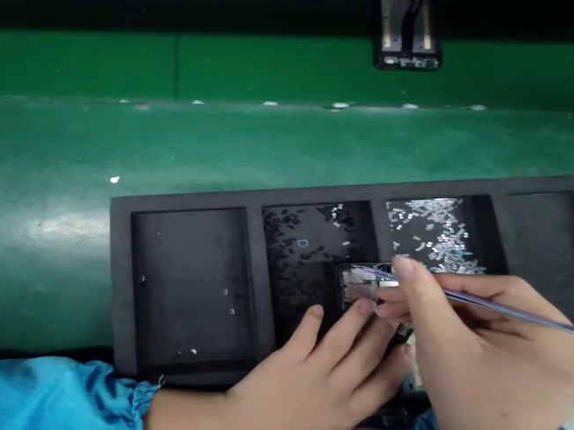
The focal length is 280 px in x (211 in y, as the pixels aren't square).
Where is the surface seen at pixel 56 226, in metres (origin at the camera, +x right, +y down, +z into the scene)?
(-0.221, 0.017, 0.228)

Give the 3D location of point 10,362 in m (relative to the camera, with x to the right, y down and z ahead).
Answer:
(-0.229, 0.168, 0.194)

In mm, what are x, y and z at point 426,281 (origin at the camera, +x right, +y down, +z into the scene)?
(83, 54, 211)

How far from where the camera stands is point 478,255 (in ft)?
1.15

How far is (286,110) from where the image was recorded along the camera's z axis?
312 millimetres

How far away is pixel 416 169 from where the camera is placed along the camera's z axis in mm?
348

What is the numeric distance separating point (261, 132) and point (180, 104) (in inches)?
3.81

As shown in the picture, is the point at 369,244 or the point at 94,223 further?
the point at 369,244

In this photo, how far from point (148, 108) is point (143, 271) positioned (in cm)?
22.1

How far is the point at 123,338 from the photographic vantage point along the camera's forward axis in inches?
8.58

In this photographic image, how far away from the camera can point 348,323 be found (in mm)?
259

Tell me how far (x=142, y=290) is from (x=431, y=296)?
0.22 metres

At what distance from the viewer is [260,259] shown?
257 millimetres

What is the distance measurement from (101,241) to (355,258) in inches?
9.84

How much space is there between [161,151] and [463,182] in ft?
0.98

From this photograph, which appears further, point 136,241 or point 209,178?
point 209,178

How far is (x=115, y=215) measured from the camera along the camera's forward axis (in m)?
0.22

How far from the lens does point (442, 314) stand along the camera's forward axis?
20.6 cm

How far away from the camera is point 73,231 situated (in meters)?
0.23

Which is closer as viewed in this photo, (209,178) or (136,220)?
(136,220)

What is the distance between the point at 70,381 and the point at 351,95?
442 mm
